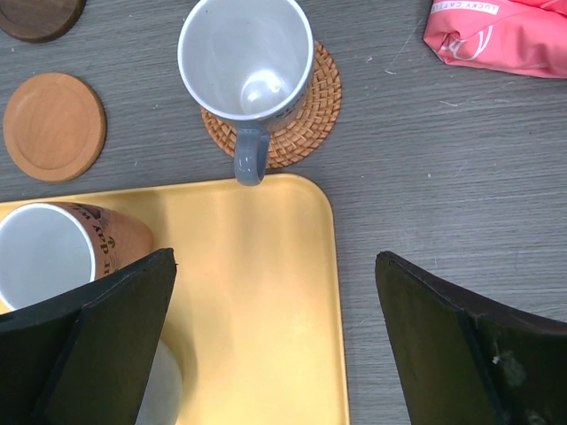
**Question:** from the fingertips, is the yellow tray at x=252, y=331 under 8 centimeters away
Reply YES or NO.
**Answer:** NO.

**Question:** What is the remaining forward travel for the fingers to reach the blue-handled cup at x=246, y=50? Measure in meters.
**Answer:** 0.145 meters.

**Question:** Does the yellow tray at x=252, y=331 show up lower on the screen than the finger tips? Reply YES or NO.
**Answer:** YES.

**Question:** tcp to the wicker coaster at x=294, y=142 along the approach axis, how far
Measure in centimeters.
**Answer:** 12.6 centimeters.

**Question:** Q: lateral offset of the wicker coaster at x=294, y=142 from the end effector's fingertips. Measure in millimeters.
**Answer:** 14 millimeters right.

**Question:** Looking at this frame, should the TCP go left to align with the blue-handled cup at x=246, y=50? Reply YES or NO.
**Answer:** YES.

